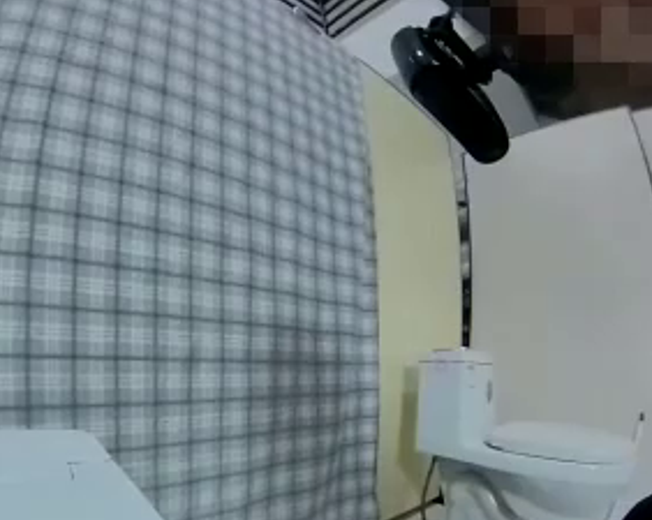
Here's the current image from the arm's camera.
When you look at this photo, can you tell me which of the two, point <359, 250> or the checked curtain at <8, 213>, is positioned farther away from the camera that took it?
point <359, 250>
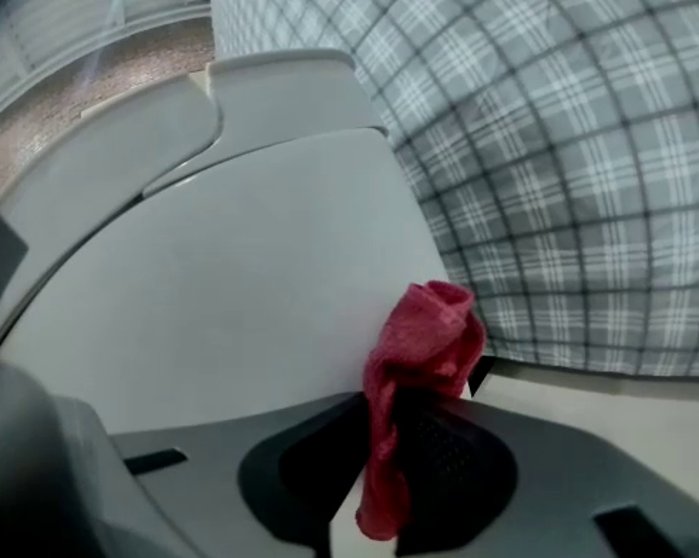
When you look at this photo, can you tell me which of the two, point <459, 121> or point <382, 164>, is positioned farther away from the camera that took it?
point <459, 121>
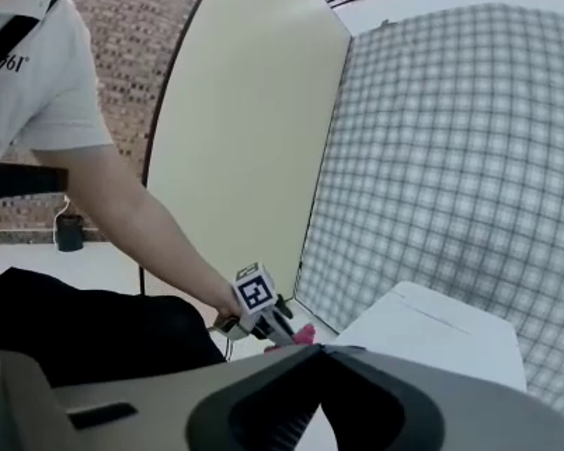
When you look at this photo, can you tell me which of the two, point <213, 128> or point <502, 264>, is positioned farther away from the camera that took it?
point <213, 128>
